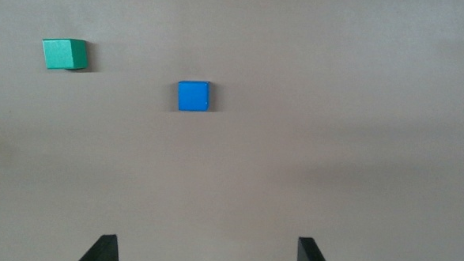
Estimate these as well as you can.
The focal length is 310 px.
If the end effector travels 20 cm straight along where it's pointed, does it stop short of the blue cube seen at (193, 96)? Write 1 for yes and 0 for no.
1

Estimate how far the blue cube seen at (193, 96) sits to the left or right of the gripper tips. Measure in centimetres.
Left: 5.2 cm

